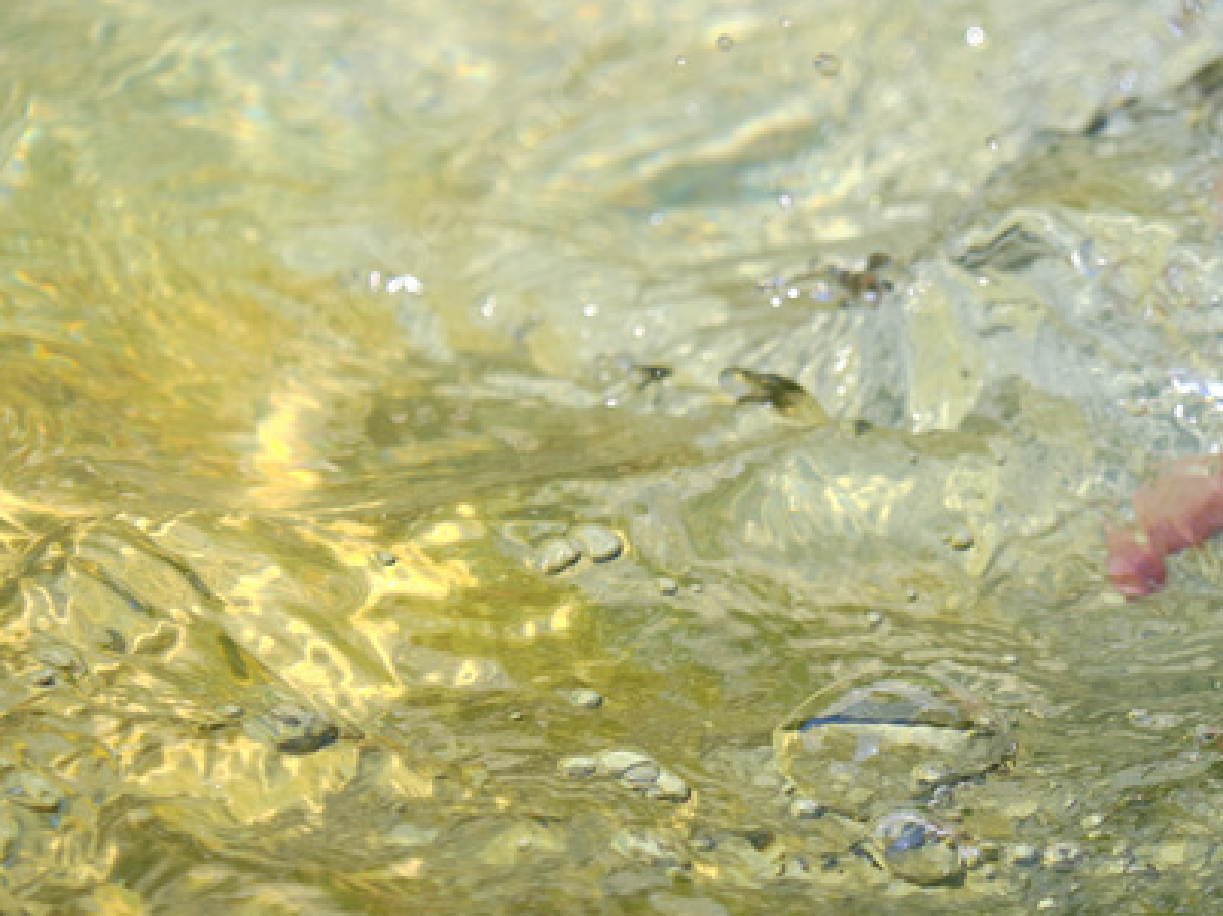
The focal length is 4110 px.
| the submerged stone located at (889, 744) real-world length | 3.7 centimeters |
| depth to the submerged stone located at (889, 744) | 65.8 centimeters |
